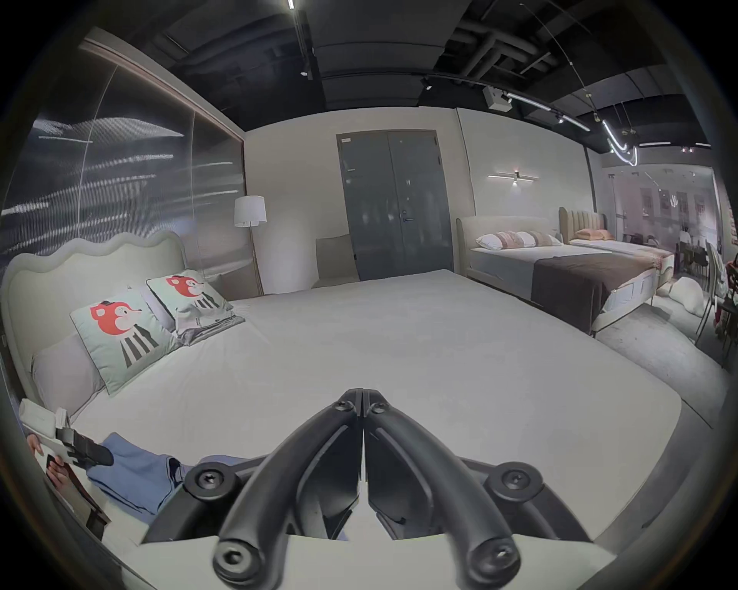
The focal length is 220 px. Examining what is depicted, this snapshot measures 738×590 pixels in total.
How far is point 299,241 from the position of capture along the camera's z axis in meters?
2.790

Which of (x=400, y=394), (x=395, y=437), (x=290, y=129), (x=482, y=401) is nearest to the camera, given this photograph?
(x=395, y=437)

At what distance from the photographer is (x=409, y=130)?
2483 millimetres

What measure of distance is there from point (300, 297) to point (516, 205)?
3.491 m

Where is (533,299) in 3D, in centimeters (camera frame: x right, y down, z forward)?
(140.7, 2.7, 153.0)

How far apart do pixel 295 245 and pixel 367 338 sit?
99.33 inches

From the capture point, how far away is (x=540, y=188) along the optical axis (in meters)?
2.723

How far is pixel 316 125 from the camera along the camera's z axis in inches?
94.04

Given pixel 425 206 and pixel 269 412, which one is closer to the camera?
pixel 269 412

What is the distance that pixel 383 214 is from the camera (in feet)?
9.165

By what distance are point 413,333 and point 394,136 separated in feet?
9.882

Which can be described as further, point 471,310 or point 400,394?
point 471,310

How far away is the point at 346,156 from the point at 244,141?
62.95 inches

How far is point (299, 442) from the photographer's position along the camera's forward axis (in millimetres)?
64

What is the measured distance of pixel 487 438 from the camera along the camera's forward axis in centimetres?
24.3

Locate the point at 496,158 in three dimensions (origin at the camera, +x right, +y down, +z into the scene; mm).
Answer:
(2000, -2167, 2596)

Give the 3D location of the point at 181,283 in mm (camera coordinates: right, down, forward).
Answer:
(-1034, -69, 914)

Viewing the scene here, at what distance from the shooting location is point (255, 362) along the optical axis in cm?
54.7

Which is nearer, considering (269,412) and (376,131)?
(269,412)

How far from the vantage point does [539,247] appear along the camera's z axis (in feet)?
7.412

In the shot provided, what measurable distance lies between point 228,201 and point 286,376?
2.584 m

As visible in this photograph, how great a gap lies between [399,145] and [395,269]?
5.831ft

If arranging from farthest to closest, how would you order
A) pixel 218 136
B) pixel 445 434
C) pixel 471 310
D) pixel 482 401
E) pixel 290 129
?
1. pixel 290 129
2. pixel 218 136
3. pixel 471 310
4. pixel 482 401
5. pixel 445 434
